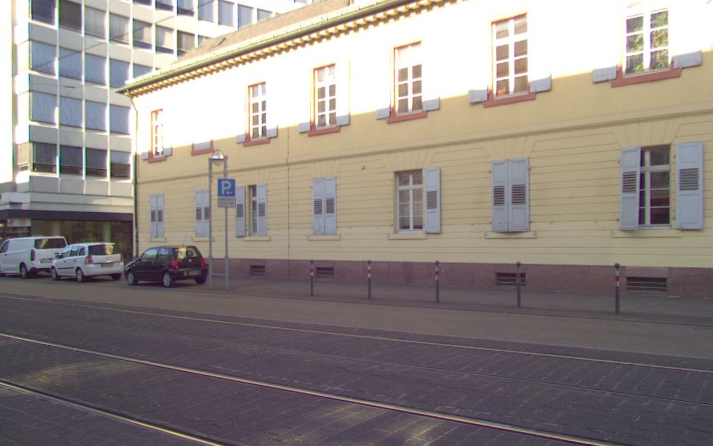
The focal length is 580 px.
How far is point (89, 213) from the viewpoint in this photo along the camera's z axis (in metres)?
39.5

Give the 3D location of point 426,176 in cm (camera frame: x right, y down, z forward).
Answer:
(220, -140, 1836)

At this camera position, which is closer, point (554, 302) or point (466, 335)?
point (466, 335)

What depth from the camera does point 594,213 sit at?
50.7 ft

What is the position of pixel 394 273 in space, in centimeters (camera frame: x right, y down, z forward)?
(126, 161, 1904)

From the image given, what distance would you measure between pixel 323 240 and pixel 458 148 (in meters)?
6.02

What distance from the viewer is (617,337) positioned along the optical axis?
9.03 m

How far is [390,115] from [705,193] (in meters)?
9.30

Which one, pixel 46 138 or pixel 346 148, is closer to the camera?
pixel 346 148

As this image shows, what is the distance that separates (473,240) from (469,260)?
23.7 inches

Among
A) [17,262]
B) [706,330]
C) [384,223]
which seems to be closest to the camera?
[706,330]

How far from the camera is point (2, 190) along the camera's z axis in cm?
3811

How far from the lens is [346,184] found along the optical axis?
2035cm

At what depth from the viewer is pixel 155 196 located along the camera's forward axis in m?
27.4

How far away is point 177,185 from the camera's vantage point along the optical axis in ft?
86.4

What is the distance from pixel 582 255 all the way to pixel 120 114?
35.6 m

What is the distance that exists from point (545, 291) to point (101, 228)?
40413mm

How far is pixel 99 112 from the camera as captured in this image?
132 ft

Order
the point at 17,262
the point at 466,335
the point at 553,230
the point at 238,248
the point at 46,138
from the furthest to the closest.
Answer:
the point at 46,138 > the point at 17,262 > the point at 238,248 > the point at 553,230 > the point at 466,335

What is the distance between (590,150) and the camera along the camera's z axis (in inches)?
611

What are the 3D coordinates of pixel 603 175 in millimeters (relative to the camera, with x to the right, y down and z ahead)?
(6387, -1195, 15323)

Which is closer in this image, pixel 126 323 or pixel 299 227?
pixel 126 323

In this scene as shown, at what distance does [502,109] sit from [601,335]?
9.05 metres
